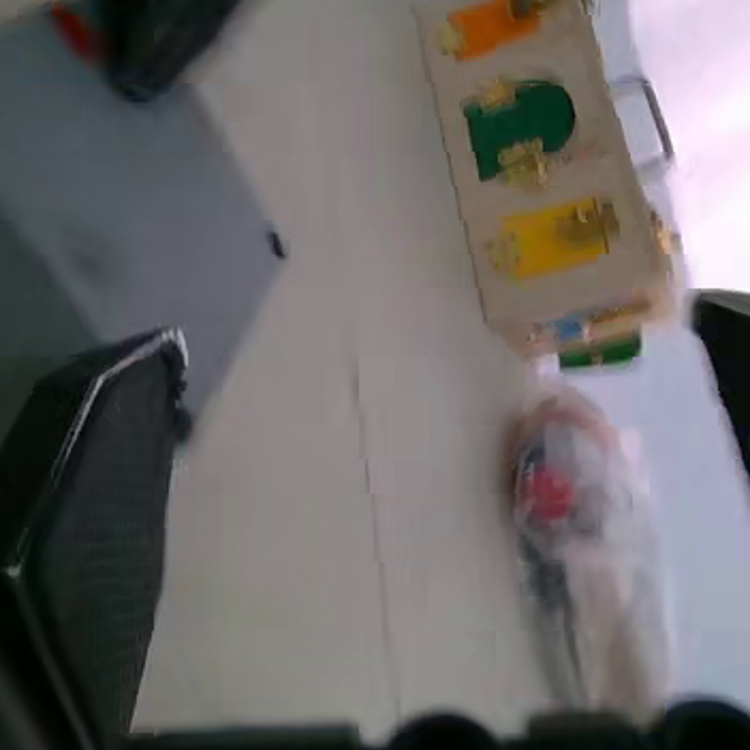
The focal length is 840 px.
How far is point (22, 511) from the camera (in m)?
0.064
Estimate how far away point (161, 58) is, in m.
0.152
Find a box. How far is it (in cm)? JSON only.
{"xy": [565, 236], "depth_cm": 53.7}
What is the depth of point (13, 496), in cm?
6.6
